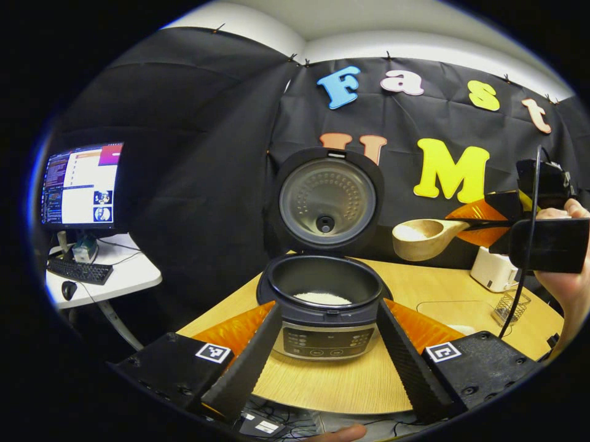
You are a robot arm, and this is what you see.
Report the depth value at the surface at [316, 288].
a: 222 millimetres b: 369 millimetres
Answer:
b
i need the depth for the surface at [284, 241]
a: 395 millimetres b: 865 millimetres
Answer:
a
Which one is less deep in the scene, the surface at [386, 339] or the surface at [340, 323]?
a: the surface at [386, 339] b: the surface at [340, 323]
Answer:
a
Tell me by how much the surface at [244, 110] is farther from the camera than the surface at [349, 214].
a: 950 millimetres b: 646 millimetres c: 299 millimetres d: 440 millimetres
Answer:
d
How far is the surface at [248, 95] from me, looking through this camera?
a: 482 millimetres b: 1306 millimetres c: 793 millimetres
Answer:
c
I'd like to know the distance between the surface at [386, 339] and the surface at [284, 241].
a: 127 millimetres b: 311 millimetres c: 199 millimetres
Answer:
b
